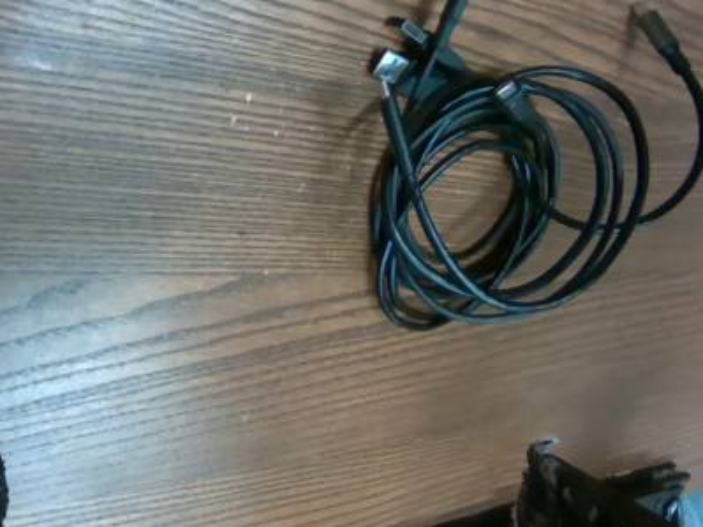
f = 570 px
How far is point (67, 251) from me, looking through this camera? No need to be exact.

8 inches

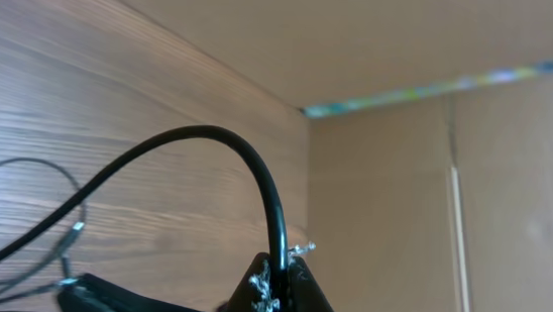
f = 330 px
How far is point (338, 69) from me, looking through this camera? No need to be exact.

33 inches

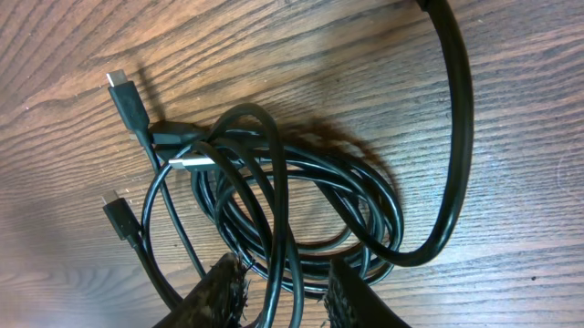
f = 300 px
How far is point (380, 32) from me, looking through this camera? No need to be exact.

5 inches

